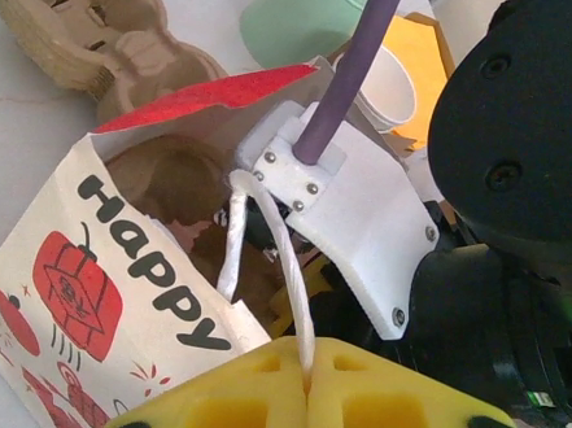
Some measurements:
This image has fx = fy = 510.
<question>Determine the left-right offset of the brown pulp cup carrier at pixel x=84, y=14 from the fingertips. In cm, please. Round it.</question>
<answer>left: 18 centimetres</answer>
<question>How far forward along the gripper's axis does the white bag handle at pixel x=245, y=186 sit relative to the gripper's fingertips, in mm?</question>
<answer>65 millimetres</answer>
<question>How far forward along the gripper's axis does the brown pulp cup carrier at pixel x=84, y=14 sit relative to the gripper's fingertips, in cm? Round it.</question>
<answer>36 centimetres</answer>
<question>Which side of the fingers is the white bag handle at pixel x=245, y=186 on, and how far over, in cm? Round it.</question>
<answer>left: 2 centimetres</answer>
